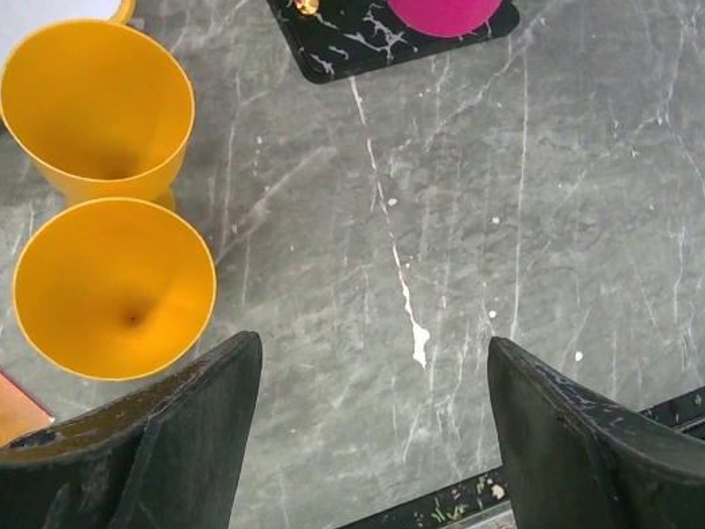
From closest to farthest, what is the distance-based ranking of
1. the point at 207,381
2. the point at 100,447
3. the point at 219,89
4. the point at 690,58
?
1. the point at 100,447
2. the point at 207,381
3. the point at 219,89
4. the point at 690,58

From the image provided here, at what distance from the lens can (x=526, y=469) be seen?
11.1 cm

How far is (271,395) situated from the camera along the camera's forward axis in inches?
16.17

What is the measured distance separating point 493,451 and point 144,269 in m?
0.334

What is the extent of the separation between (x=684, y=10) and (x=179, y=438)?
87.2cm

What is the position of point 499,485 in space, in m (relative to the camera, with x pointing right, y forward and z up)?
(0.134, 0.466, -0.201)

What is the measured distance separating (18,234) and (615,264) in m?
0.552

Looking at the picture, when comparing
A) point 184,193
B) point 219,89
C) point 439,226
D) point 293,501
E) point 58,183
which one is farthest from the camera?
point 439,226

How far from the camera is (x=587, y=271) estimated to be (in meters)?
0.544

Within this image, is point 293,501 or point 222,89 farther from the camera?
point 222,89

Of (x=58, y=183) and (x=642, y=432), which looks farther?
(x=58, y=183)

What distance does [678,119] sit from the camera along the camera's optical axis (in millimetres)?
651

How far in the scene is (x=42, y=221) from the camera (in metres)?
0.386

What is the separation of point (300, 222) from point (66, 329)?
22.4 cm

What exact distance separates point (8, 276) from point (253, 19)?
0.293 m

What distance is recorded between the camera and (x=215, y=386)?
0.374 feet

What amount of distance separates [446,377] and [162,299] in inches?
10.04

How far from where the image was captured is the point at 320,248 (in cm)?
45.1

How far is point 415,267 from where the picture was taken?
0.477 m

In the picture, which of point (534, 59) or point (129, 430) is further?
point (534, 59)

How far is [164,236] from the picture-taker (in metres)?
0.272

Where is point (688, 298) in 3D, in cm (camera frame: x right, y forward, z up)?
(38.9, 58.6, -3.9)

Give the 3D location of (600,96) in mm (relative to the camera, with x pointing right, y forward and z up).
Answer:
(294, 611, 199)
